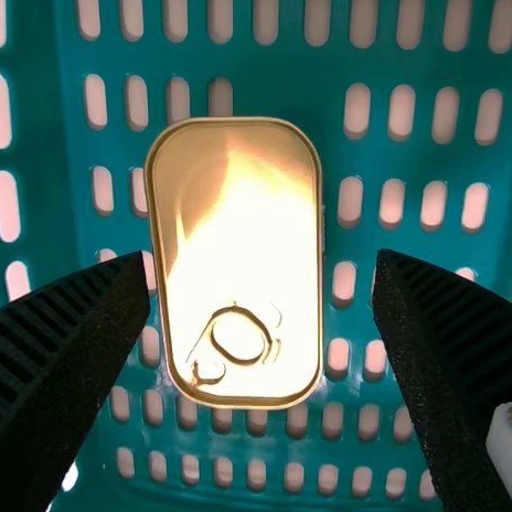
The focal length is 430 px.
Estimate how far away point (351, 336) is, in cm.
20.6
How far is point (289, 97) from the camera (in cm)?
17.8
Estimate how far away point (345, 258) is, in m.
0.196
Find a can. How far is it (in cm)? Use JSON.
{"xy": [237, 249], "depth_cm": 14.6}
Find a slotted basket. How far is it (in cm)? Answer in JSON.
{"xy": [418, 66], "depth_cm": 17.2}
